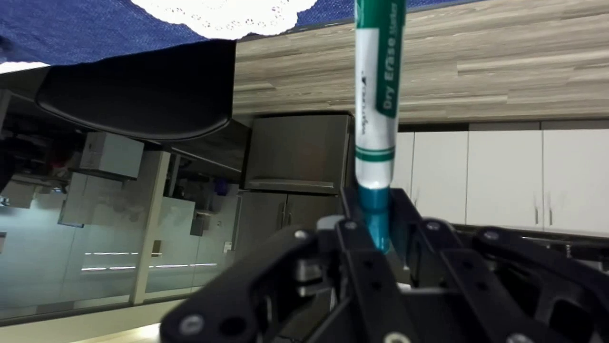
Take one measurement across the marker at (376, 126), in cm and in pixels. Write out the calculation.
Physical size ≈ 1.6 cm
Edge pixels: (355, 126), (396, 126)
Apparent size = 396 - 355 = 41 px
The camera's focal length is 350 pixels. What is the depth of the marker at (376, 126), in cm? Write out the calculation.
Distance from the camera = focal length * physical size / apparent size = 350 * 1.6 / 41 = 13.7 cm
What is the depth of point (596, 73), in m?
1.88
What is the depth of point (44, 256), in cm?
414.7
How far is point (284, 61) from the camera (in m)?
2.20
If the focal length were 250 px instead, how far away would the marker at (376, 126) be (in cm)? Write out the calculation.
Distance from the camera = focal length * physical size / apparent size = 250 * 1.6 / 41 = 9.8 cm
